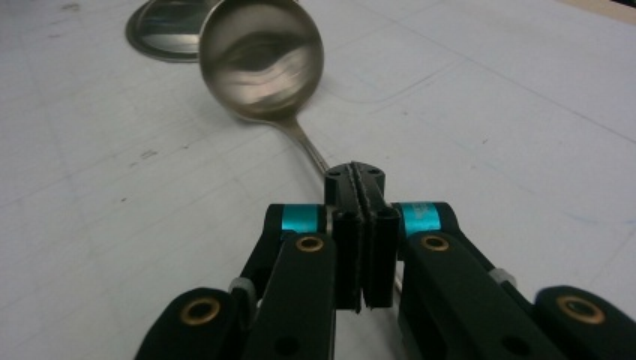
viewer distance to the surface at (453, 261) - 6.0 cm.
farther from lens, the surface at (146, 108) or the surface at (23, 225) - The surface at (146, 108).
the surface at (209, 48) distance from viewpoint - 16.6 cm.
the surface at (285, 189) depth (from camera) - 16.3 cm.
